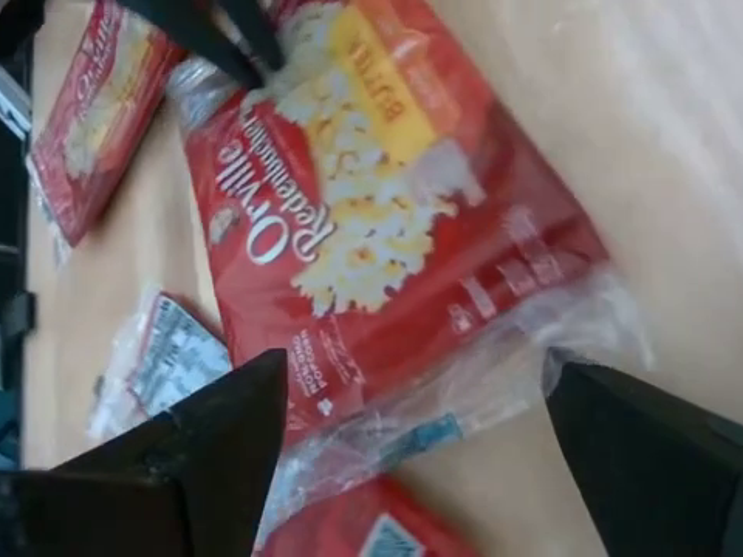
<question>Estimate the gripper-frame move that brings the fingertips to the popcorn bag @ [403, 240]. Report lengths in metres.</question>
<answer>0.001 to the left, 0.021 up and 0.027 forward</answer>
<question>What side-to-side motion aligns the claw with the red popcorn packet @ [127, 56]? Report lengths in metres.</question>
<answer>0.131 to the left</answer>
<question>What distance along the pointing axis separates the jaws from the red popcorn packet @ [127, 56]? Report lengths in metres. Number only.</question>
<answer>0.177</answer>
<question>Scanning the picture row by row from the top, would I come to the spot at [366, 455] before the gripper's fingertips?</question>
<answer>no</answer>
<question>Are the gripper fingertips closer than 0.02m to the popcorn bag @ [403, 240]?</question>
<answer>no</answer>
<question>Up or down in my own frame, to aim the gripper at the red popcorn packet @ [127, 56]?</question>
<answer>up</answer>
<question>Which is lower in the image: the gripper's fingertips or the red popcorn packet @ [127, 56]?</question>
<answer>the gripper's fingertips</answer>
